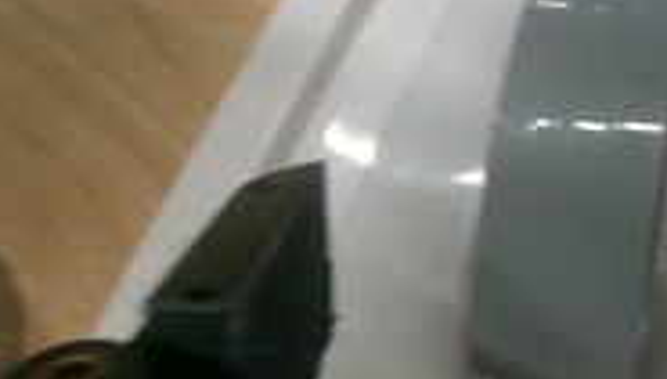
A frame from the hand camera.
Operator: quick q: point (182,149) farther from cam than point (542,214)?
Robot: yes
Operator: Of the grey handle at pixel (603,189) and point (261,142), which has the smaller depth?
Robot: the grey handle at pixel (603,189)
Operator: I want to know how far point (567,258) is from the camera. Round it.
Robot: 10 centimetres
